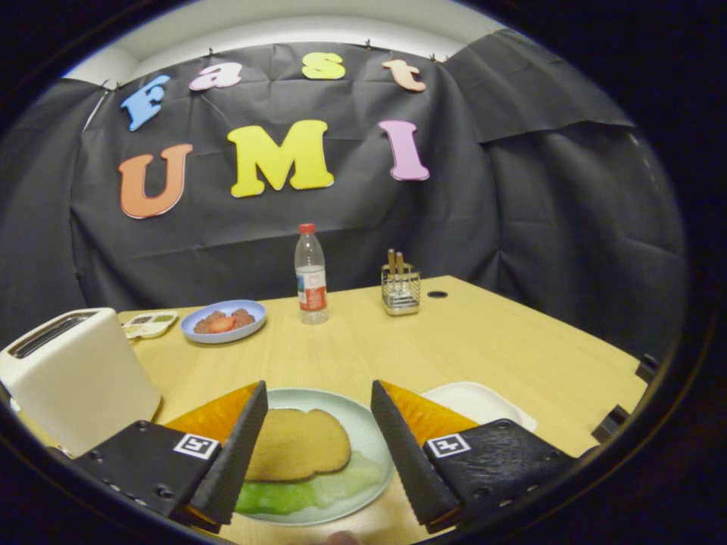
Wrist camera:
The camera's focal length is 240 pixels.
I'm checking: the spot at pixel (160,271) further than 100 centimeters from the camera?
No
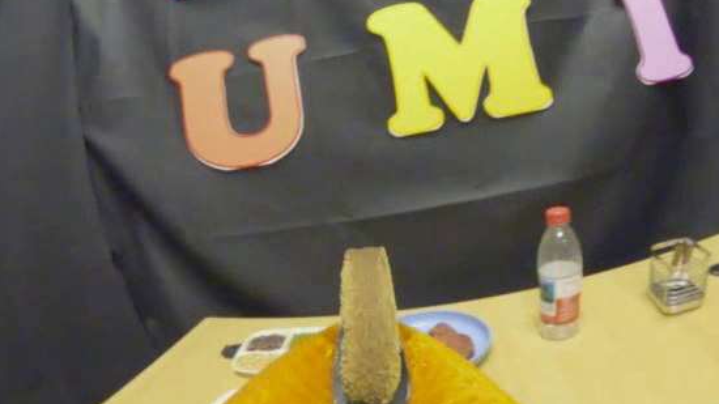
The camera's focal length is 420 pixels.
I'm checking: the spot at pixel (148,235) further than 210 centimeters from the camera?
No
